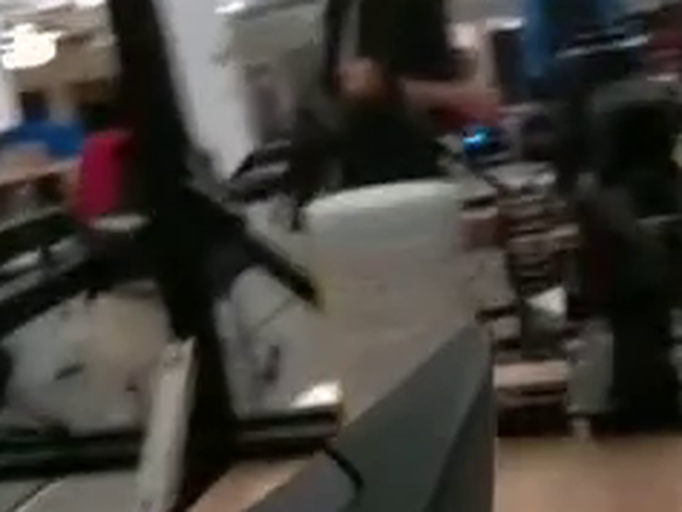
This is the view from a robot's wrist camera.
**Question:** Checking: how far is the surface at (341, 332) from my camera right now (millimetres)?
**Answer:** Maybe 654mm.

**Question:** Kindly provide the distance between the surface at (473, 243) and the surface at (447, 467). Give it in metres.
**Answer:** They're about 0.580m apart.

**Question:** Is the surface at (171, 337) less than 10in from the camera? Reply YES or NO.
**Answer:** NO.

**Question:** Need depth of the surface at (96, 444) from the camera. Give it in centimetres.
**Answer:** Approximately 87.2cm.

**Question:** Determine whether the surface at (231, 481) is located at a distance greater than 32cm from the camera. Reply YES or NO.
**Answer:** YES.

